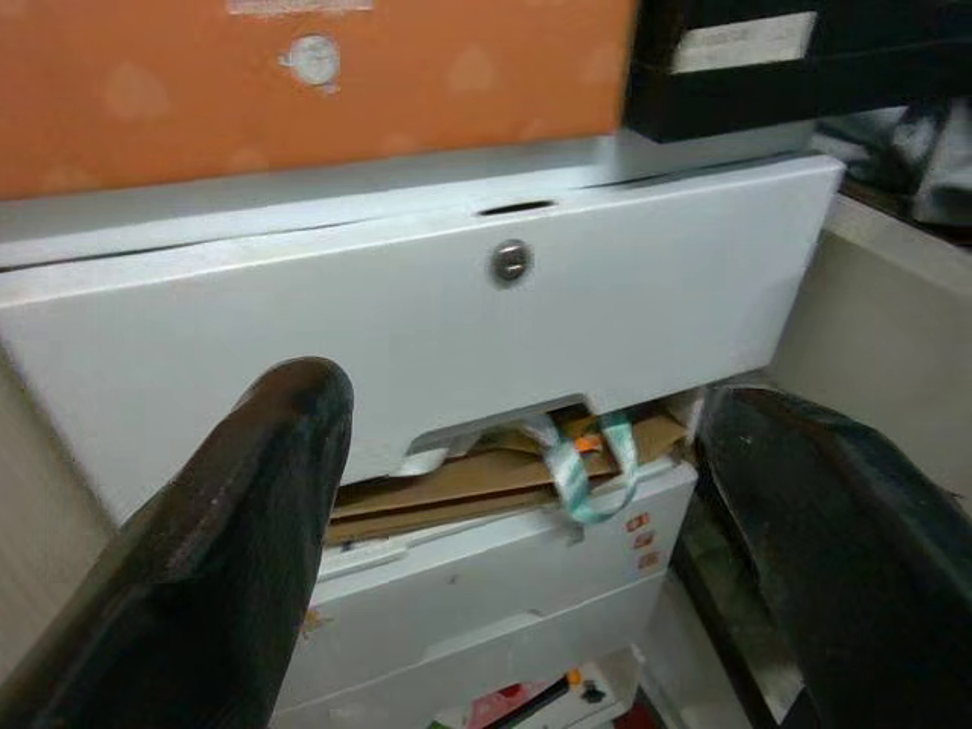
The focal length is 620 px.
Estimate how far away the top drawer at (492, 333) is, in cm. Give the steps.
True size ≈ 41.8 cm
Opposite edges: (37, 399), (794, 290)
Size in the image = √((794 − 37)² + (399 − 290)²) = 765 px
Depth = focal length × true size ÷ size in the image = 620 × 41.8 ÷ 765 = 33.9 cm
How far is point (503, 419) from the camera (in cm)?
37.7
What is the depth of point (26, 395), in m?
0.260
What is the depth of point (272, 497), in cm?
6.7
